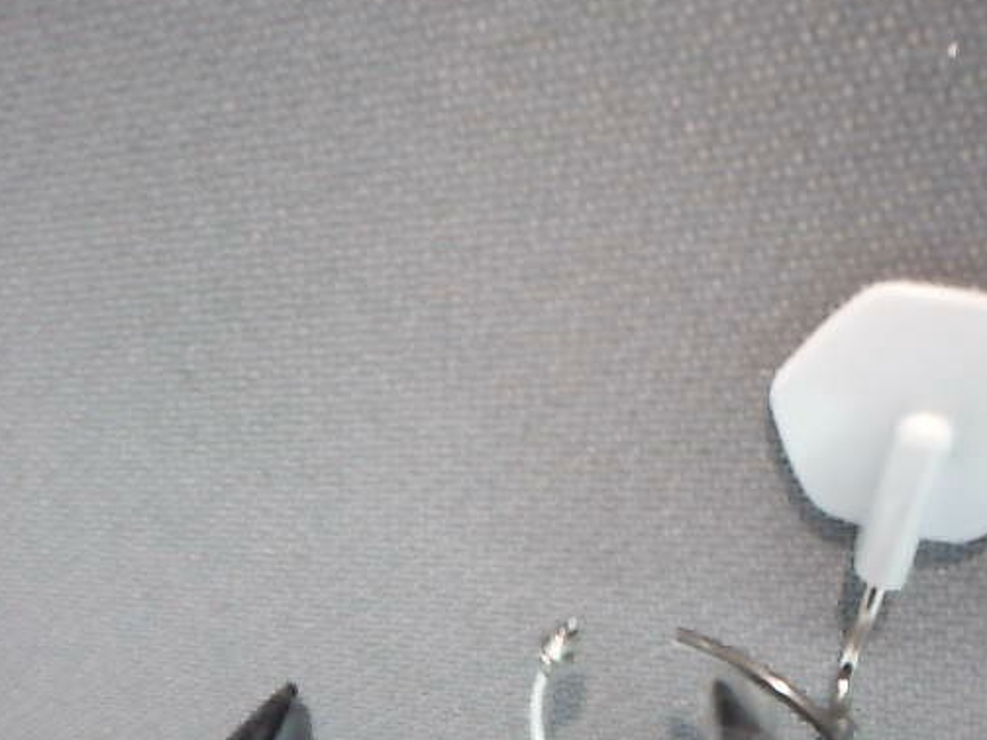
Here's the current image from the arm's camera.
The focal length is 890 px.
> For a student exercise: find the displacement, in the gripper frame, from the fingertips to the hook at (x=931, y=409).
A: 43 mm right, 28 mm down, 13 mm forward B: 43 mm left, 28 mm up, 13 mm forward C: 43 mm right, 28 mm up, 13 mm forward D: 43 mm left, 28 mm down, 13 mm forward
C: 43 mm right, 28 mm up, 13 mm forward
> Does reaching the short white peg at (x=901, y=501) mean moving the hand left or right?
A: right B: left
A: right
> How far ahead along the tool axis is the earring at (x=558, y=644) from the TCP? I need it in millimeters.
21 mm
